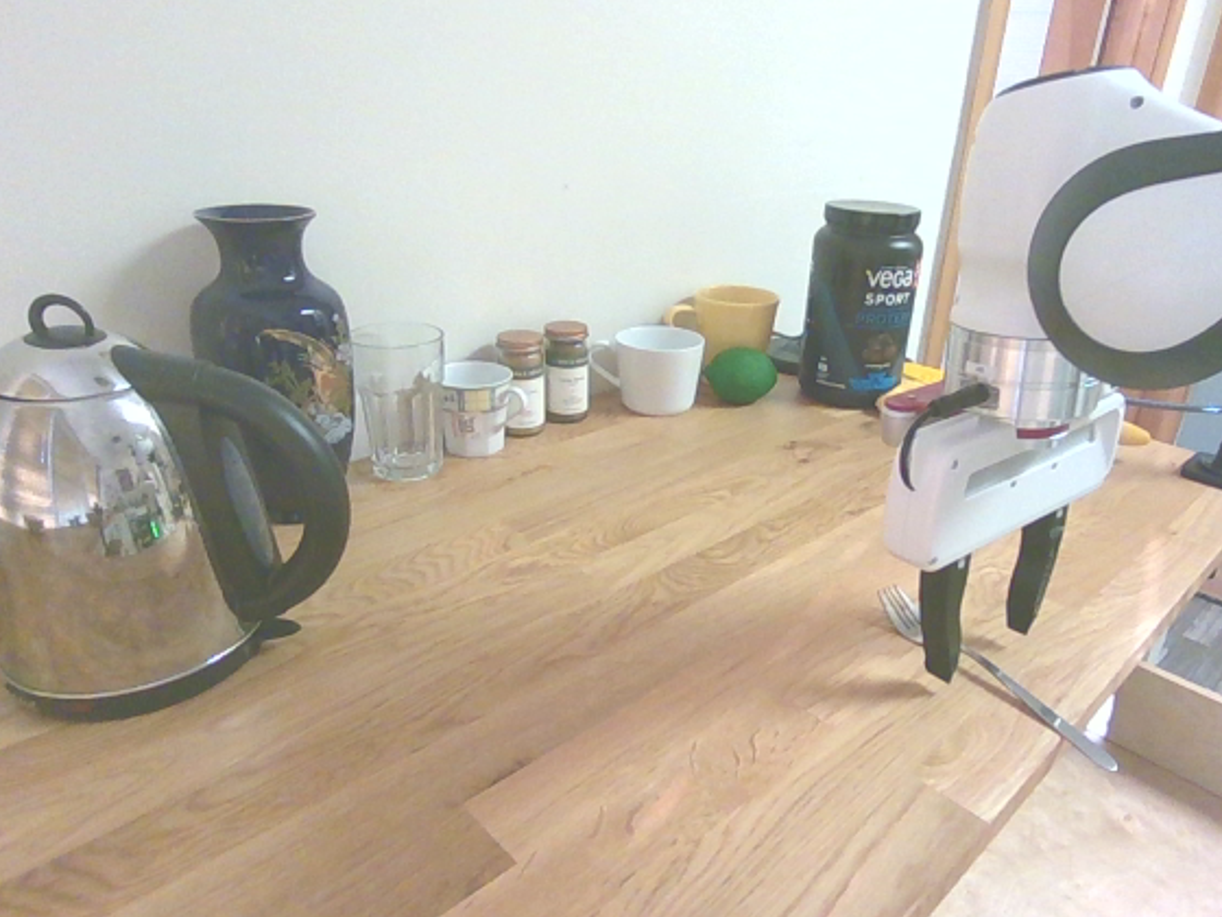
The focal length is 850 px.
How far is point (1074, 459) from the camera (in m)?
0.54
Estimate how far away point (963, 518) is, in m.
0.48
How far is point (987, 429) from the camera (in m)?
0.47
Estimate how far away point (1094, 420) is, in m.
0.55
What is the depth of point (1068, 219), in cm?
35.1
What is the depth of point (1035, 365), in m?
0.46
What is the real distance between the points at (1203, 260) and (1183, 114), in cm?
13.5
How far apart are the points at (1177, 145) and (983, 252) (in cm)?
13.6
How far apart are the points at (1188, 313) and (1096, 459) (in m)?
0.25
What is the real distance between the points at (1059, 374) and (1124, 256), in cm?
13.6
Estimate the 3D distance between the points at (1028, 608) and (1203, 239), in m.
0.33
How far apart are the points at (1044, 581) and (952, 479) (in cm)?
17.2
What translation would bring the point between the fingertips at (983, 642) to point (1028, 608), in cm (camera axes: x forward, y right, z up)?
1.1, 3.6, 2.2
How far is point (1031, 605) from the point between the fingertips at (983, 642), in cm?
4.4
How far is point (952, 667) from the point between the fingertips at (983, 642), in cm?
5.0
